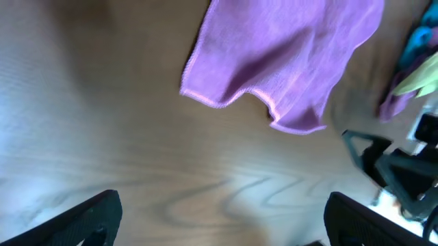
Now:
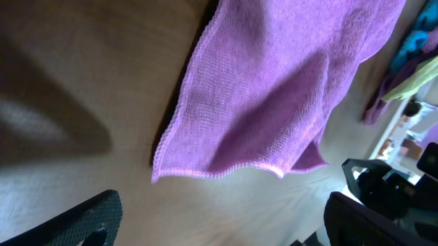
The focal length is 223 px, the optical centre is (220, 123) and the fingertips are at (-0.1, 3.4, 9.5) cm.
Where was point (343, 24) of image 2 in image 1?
[325, 7]
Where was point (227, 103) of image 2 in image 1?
[232, 50]
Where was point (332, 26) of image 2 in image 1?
[317, 9]
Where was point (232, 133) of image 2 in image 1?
[236, 76]
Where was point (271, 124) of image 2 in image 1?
[265, 70]
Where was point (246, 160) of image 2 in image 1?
[247, 87]
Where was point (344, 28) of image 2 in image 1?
[327, 10]
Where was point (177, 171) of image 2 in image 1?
[197, 95]
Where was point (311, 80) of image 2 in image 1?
[298, 45]
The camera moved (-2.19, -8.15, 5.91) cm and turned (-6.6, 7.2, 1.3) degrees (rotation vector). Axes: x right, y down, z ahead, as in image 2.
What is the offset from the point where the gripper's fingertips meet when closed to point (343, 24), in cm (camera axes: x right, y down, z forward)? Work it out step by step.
Match in image 1: (325, 7)
Lens distortion: small
Without the rotation = (325, 7) rotated by (6.6, -7.2, -1.3) degrees = (295, -23)
Shift in x = 295 - 343 = -48 px
Pixels from centre = 295 - 220 = 75 px
Depth = (focal length · move right - pixels from centre · move ahead) / shift = (223 · (-2.19) - 75 · 5.91) / (-48) = (-488.37 - 443.25) / (-48) = -931.62 / (-48) = 19.4 cm
Right of the camera = (x - centre x) · depth / focal length = (343 - 220) · 19.4 / 223 = 10.7 cm
Down from the camera = (y - centre y) · depth / focal length = (24 - 123) · 19.4 / 223 = -8.6 cm
From the fingertips = (right, down, depth) - fingertips = (10.7, -8.6, 19.4) - (-0.1, 3.4, 9.5) = (10.8, -12.0, 9.9) cm
Between the fingers? no
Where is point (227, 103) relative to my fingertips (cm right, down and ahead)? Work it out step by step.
Match in image 1: (232, 50)
Lens distortion: small
Without the rotation = (232, 50) rotated by (6.6, -7.2, -1.3) degrees = (202, 20)
Shift in y = 20 - 103 = -83 px
Pixels from centre = 20 - 123 = -103 px
Depth = (focal length · move down - pixels from centre · move ahead) / shift = (223 · (-8.15) - (-103) · 5.91) / (-83) = (-1817.45 - (-608.73)) / (-83) = -1208.72 / (-83) = 14.6 cm
Right of the camera = (x - centre x) · depth / focal length = (227 - 220) · 14.6 / 223 = 0.5 cm
Down from the camera = (y - centre y) · depth / focal length = (103 - 123) · 14.6 / 223 = -1.3 cm
From the fingertips = (right, down, depth) - fingertips = (0.5, -1.3, 14.6) - (-0.1, 3.4, 9.5) = (0.6, -4.7, 5.1) cm
Between the fingers? no
